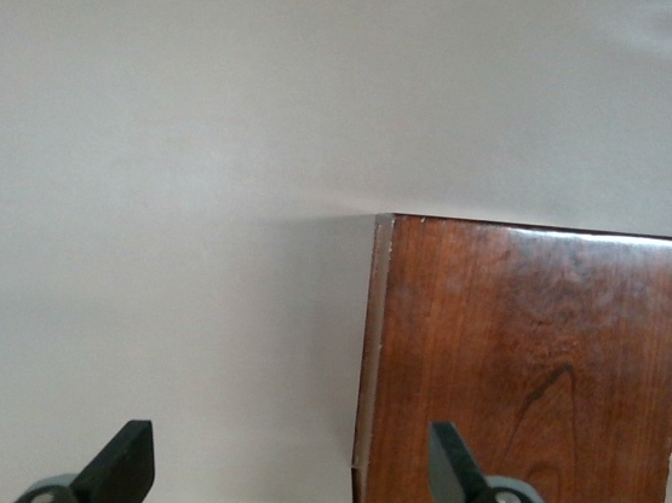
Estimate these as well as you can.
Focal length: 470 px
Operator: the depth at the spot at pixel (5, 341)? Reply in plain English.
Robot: The depth is 624 mm.
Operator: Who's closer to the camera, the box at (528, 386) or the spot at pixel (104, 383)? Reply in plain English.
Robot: Closer: the box at (528, 386)
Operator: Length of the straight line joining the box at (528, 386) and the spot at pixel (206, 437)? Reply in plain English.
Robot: Best guess: 435 mm.
